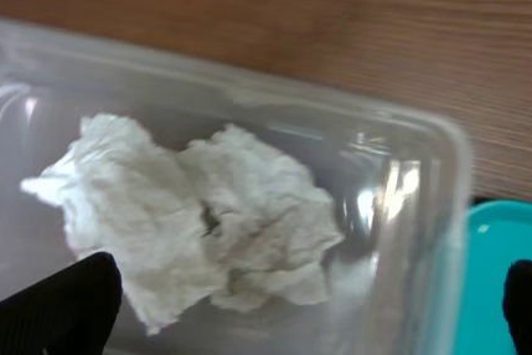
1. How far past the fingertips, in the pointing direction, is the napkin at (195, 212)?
Approx. 11.3 cm.
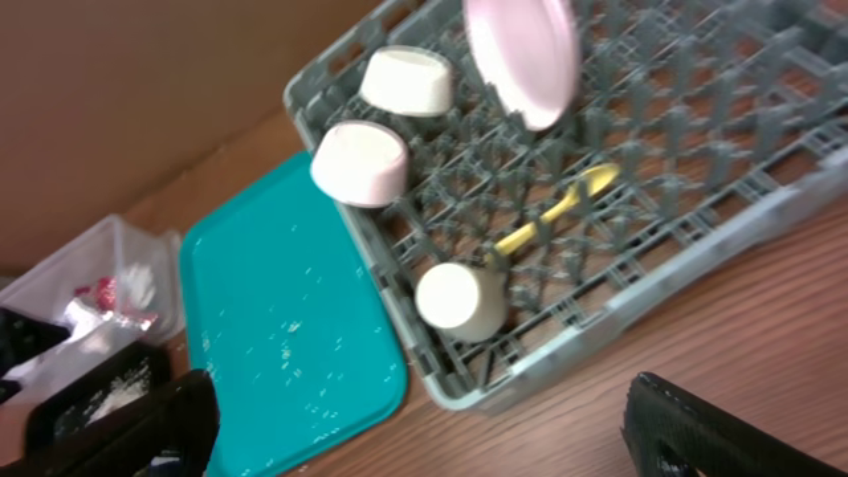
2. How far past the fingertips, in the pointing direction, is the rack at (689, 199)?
Approx. 33.9 cm.
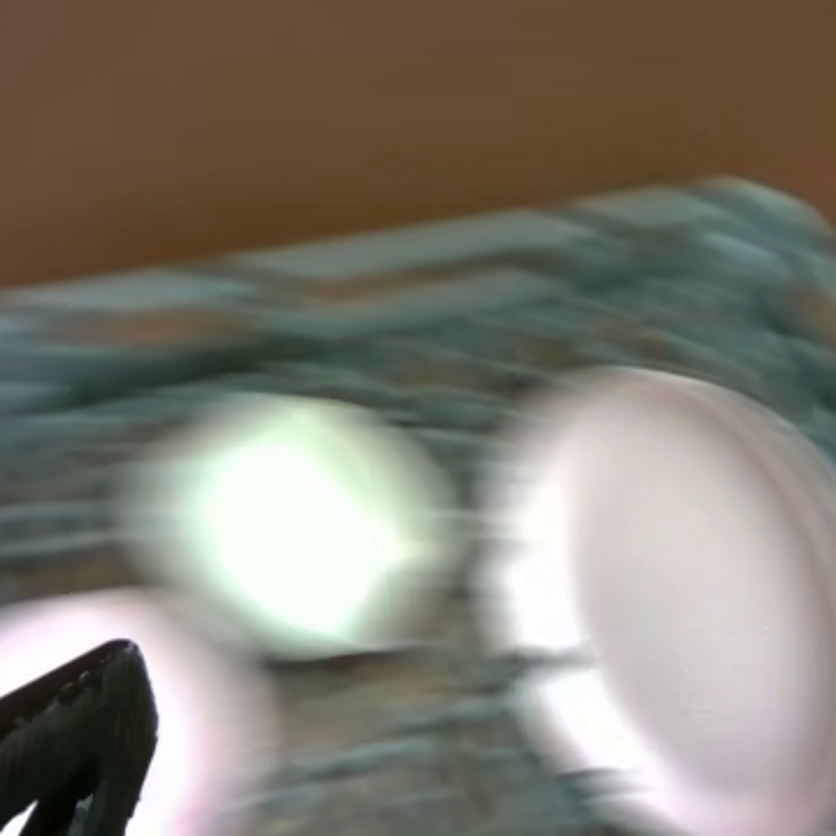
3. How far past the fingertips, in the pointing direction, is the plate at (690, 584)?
Approx. 18.7 cm.
